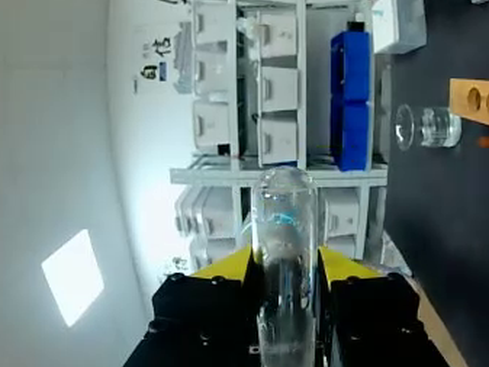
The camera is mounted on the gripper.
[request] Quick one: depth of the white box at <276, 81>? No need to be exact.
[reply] 174 centimeters
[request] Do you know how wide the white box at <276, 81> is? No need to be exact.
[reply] 23 centimeters
